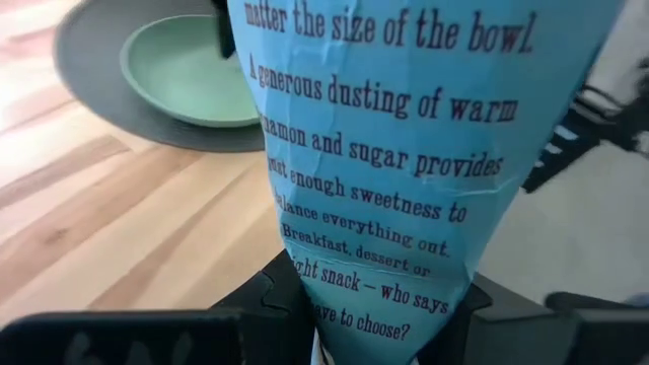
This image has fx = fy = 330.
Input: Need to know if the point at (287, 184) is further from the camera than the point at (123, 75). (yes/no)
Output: No
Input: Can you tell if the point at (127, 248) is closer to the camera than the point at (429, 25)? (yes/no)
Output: No
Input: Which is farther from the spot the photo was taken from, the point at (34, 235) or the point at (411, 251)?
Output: The point at (34, 235)
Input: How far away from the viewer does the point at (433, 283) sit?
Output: Roughly 6.4 cm
